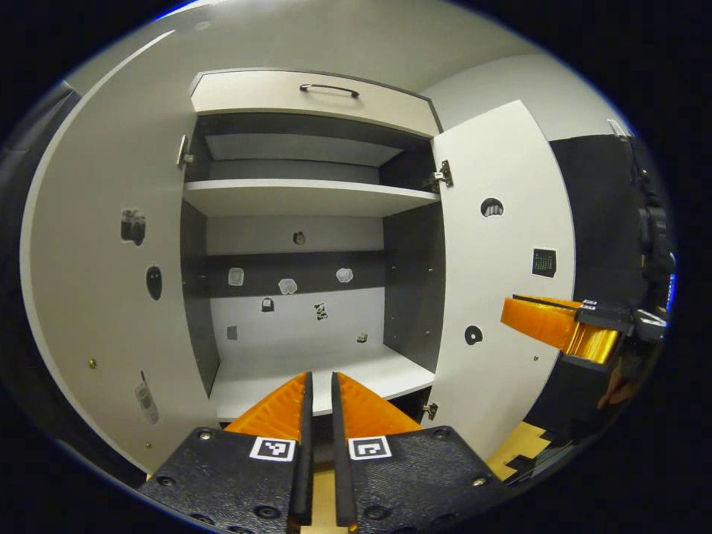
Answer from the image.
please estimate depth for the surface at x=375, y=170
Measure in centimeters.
65 centimeters
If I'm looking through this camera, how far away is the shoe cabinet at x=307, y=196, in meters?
0.40 meters
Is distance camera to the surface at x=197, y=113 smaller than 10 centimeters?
no
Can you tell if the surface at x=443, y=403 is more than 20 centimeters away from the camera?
yes
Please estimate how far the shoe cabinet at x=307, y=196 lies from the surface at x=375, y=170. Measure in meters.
0.34 meters
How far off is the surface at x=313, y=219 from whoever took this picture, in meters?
0.59 meters
